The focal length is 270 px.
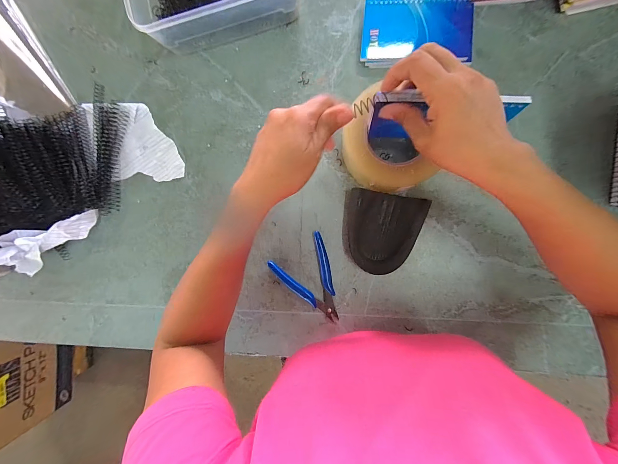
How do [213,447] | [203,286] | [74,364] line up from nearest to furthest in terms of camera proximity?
[213,447] < [203,286] < [74,364]

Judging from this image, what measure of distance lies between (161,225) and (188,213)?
0.150ft

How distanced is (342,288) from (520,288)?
0.23 m

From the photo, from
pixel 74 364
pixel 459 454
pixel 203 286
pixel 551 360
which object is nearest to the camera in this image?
pixel 459 454

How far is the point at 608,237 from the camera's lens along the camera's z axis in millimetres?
211

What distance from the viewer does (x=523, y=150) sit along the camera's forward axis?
0.684 feet

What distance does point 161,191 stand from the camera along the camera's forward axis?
40.3 cm

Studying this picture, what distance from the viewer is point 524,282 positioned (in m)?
0.35

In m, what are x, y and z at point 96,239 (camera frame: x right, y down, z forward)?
(-0.328, 0.011, 0.407)

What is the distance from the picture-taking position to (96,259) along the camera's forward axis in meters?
0.41

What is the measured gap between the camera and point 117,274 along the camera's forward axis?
410 millimetres

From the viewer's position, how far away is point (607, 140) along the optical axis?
0.34 meters

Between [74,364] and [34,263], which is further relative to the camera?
[74,364]

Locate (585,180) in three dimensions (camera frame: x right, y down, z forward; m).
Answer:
(0.352, -0.066, 0.340)

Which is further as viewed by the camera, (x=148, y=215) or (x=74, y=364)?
(x=74, y=364)

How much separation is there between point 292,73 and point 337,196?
0.19 m

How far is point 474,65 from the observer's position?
353mm

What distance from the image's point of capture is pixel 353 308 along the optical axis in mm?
372

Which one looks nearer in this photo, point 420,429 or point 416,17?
point 420,429

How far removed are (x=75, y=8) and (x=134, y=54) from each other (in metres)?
0.14

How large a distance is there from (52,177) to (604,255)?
2.097ft

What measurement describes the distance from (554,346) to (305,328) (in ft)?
1.07

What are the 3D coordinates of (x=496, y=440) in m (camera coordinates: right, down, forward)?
(0.117, 0.130, 0.167)
